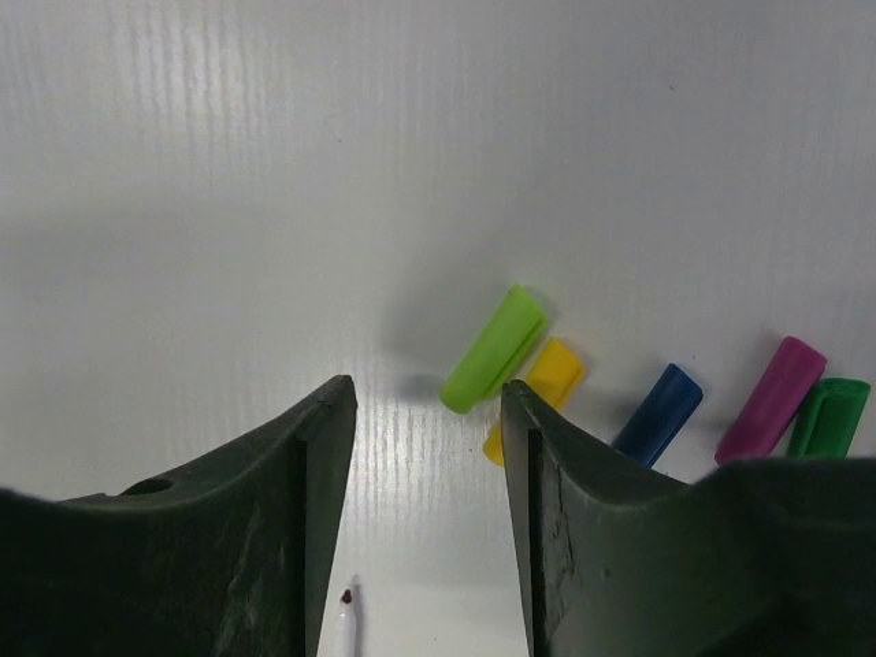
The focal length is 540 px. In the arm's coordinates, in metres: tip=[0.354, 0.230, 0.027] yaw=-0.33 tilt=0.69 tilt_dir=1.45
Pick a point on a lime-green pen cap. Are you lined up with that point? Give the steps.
Lime-green pen cap: at (518, 322)
Spot straight below the gripper: (447, 368)
Offset right in the picture: about 0.021 m
Offset up in the picture: about 0.016 m
Picture right, in the arm's axes = (cos(yaw), sin(yaw)) = (cos(-0.33), sin(-0.33)) = (0.946, -0.324)
Picture up, in the arm's axes = (-sin(yaw), cos(yaw)) = (0.324, 0.946)
Move = offset right * picture right + offset up * picture up = 0.021 * (0.946, -0.324) + 0.016 * (0.324, 0.946) = (0.025, 0.008) m
Goal = tip + move = (0.354, 0.230) + (0.025, 0.008) = (0.379, 0.238) m
Length of the move = sqrt(0.025^2 + 0.008^2) = 0.026 m
Lined up (within 0.02 m)? 0.026 >= 0.02, so no
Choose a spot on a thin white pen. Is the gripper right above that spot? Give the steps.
Thin white pen: at (348, 626)
Spot straight below the gripper: (447, 368)
Offset right in the picture: about -0.036 m
Offset up in the picture: about -0.097 m
Picture right, in the arm's axes = (cos(yaw), sin(yaw)) = (cos(-0.33), sin(-0.33)) = (0.946, -0.324)
Picture up, in the arm's axes = (-sin(yaw), cos(yaw)) = (0.324, 0.946)
Move = offset right * picture right + offset up * picture up = -0.036 * (0.946, -0.324) + (-0.097) * (0.324, 0.946) = (-0.065, -0.080) m
Goal = tip + move = (0.354, 0.230) + (-0.065, -0.080) = (0.289, 0.150) m
Length of the move = sqrt((-0.065)^2 + (-0.080)^2) = 0.103 m
Lined up (within 0.02 m)? 0.103 >= 0.02, so no
